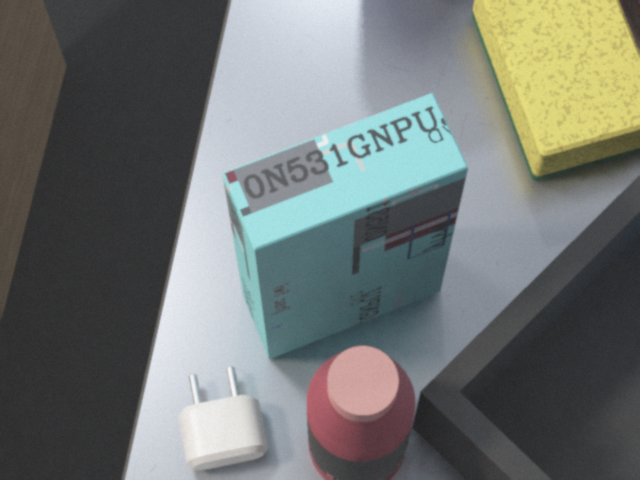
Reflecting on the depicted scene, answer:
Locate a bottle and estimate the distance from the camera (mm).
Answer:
(359, 415), 666 mm

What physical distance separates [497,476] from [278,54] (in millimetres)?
269

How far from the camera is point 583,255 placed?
74.3 centimetres

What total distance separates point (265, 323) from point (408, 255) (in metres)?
0.074

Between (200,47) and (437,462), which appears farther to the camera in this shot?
(200,47)

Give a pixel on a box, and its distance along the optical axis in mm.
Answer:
(346, 223), 657 mm

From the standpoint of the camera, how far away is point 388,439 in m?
0.695

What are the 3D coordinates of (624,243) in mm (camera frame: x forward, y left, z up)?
(800, -153, -2)

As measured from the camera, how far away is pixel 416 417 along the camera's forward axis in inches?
30.22

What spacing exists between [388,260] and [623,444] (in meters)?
0.161

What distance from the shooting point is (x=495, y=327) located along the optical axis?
73.2 centimetres

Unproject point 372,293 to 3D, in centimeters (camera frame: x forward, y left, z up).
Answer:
(76.8, -2.5, -2.6)

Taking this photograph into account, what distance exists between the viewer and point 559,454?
785 mm

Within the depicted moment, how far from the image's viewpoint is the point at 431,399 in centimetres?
72.1

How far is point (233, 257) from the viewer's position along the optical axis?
0.822 m

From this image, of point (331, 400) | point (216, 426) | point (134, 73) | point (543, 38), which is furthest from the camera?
point (134, 73)

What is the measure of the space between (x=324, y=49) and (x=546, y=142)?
0.138 m

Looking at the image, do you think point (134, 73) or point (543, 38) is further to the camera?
point (134, 73)

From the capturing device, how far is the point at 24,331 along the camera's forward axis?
169.0 centimetres
